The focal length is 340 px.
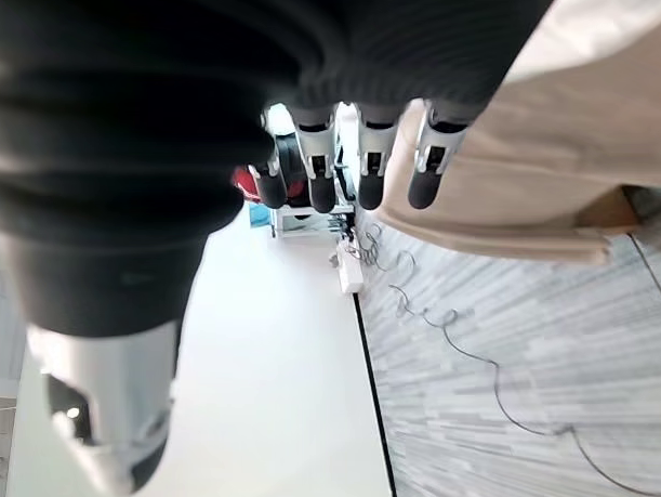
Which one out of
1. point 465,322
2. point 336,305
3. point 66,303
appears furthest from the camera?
point 336,305

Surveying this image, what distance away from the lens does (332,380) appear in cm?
220.9

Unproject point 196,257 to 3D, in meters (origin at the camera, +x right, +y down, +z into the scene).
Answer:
(-0.029, 0.002, 0.073)

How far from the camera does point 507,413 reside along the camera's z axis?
1057mm

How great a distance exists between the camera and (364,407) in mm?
2171

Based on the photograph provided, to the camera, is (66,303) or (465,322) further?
(465,322)

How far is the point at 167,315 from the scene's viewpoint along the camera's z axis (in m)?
0.074

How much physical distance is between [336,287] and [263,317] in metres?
0.580

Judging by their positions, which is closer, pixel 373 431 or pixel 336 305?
pixel 373 431

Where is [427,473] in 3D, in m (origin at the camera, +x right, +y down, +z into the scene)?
(0.464, 1.075, 1.601)

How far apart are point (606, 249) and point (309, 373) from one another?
1.878 meters

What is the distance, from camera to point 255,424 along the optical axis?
6.578ft

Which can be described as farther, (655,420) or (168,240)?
(655,420)

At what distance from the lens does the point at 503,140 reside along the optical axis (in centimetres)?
37.1

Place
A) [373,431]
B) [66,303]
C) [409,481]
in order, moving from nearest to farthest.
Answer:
[66,303]
[409,481]
[373,431]

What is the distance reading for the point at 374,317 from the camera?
2236mm

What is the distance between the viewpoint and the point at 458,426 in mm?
1332

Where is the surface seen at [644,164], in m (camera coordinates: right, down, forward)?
(0.356, -0.095, 0.402)

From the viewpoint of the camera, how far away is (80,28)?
0.149 feet

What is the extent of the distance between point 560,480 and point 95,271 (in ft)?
3.922

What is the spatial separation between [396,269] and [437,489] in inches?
41.04

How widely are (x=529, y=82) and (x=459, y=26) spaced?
0.298 m

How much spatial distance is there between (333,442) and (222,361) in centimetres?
85.5
